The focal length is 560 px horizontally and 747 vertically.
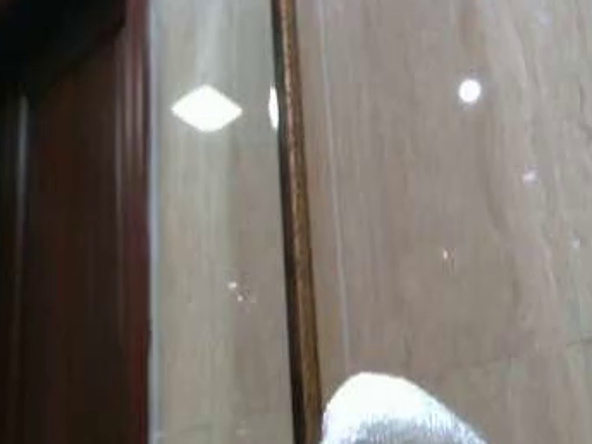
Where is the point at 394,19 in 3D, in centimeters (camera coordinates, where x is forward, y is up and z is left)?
(75.4, 19.9, -13.2)

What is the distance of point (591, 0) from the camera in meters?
0.61

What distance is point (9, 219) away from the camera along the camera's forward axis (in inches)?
55.29

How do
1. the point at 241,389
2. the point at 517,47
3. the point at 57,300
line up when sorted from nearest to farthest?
the point at 517,47 → the point at 241,389 → the point at 57,300

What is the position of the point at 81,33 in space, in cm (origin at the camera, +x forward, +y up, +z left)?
(135.5, 32.8, 50.1)

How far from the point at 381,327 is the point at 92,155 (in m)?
0.83

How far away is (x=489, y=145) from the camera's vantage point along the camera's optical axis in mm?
641

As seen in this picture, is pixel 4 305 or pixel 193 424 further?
pixel 4 305

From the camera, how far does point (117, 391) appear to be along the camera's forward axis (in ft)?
3.45

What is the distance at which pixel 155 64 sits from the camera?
1024 mm

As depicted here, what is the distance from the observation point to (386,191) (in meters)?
0.71

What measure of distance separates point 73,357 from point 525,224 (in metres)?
0.93

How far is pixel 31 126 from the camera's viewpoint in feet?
4.74

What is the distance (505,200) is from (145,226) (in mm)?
594

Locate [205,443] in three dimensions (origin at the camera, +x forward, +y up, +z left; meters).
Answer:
(0.798, -0.241, 0.130)

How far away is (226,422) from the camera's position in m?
0.78

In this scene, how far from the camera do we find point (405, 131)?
2.332 feet

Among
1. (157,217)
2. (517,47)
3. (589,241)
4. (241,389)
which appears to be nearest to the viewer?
(589,241)

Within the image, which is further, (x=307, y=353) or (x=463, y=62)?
(x=463, y=62)

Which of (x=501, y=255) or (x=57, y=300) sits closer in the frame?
(x=501, y=255)

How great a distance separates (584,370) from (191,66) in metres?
0.70

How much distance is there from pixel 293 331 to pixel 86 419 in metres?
0.69

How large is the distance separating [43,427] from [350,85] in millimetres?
867
